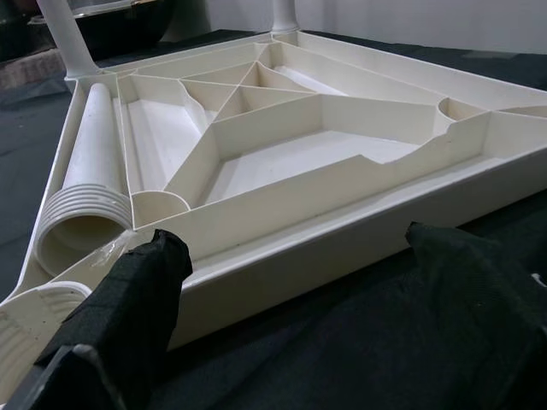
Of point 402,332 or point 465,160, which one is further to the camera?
point 465,160

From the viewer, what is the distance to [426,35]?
0.539m

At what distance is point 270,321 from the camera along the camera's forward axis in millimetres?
153

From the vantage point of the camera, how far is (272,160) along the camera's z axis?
27.2 centimetres

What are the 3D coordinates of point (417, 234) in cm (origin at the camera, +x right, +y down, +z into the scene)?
(3.9, 0.8, 9.7)

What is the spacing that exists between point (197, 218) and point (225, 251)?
2.5 cm

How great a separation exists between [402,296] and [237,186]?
136mm

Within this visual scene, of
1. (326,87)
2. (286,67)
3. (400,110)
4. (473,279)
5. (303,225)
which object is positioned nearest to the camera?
(473,279)

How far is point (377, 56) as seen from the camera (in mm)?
368

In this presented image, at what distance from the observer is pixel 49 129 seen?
43.5 centimetres

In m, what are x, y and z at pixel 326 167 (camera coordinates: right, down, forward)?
(0.025, -0.018, 0.172)

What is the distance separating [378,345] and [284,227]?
7.2cm

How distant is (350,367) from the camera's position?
13.3 cm

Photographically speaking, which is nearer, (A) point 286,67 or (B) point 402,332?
(B) point 402,332

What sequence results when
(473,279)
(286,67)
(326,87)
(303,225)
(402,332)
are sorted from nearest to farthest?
(473,279) < (402,332) < (303,225) < (326,87) < (286,67)

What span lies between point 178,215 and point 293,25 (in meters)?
0.514

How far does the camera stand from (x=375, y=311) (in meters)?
0.152

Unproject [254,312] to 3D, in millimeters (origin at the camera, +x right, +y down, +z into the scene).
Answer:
(-10, 47, 153)

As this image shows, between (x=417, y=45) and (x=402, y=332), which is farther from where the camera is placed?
(x=417, y=45)

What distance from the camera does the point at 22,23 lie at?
37.47 inches

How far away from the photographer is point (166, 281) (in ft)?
0.277

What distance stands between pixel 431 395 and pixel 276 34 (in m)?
0.550

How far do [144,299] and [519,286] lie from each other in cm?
7.3
